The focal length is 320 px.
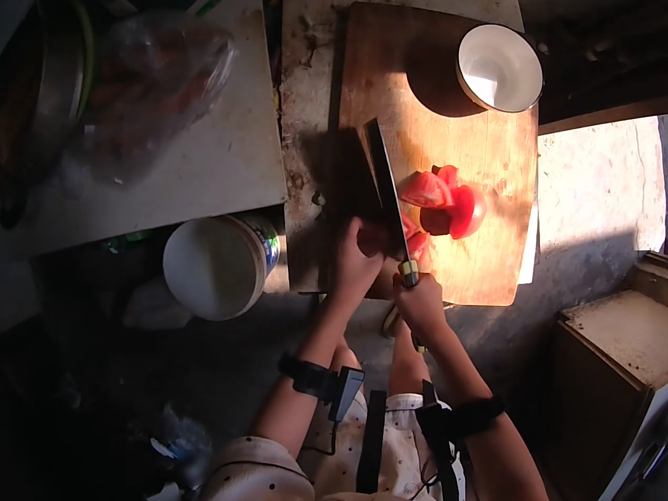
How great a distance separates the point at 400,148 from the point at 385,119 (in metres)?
0.05

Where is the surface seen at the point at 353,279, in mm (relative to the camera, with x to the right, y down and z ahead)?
(24, 37, 405)

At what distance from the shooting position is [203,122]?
1.426 ft

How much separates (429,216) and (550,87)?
1.18 m

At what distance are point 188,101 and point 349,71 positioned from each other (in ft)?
0.78

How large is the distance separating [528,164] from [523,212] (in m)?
0.08

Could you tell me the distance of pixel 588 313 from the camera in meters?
1.22

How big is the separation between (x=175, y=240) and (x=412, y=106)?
0.85 m

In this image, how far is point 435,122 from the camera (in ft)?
1.48

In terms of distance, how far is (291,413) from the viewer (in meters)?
0.33

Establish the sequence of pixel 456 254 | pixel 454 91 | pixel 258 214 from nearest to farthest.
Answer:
pixel 454 91 < pixel 456 254 < pixel 258 214

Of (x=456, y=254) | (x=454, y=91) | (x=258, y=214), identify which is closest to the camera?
(x=454, y=91)

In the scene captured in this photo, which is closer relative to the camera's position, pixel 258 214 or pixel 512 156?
pixel 512 156

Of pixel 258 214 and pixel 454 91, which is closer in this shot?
pixel 454 91

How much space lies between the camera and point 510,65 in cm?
38.7

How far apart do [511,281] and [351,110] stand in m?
0.40

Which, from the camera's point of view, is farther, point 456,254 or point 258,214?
point 258,214

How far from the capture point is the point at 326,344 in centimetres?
36.8

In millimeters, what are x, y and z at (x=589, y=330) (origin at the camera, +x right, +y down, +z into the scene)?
(1129, 371, 1067)

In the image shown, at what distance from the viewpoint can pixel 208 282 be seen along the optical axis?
106.4cm

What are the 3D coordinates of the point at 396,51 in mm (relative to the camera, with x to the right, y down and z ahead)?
(95, -304, 421)

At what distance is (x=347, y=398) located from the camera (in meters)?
0.37

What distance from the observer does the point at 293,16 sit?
432 millimetres
